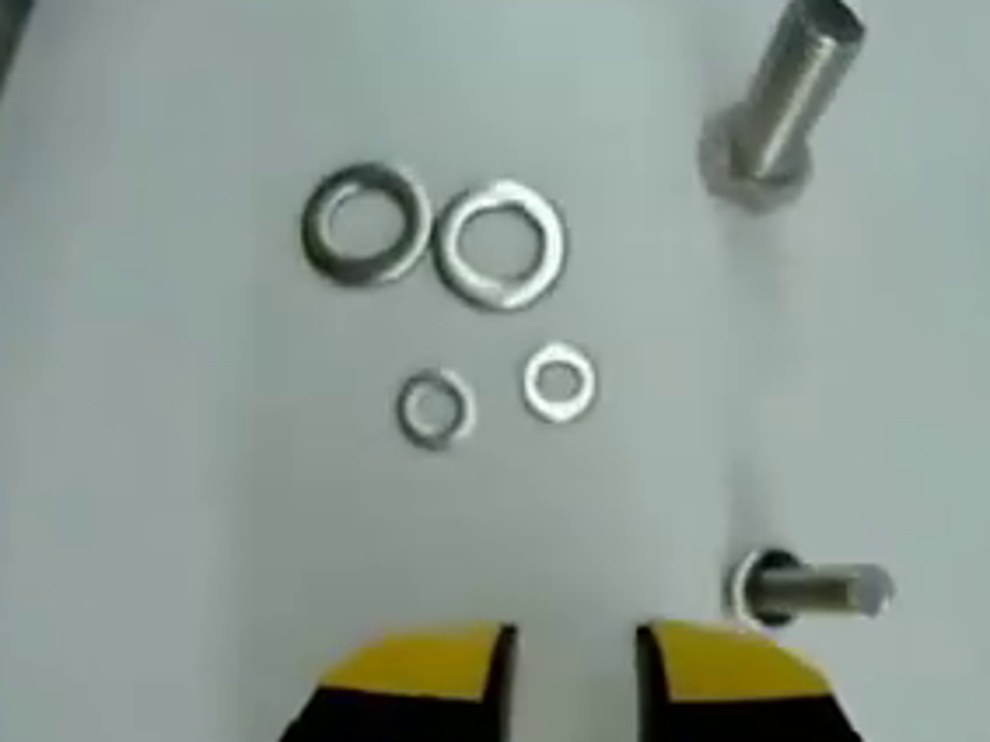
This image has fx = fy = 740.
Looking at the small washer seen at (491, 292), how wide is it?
I'd estimate 3.4 centimetres.
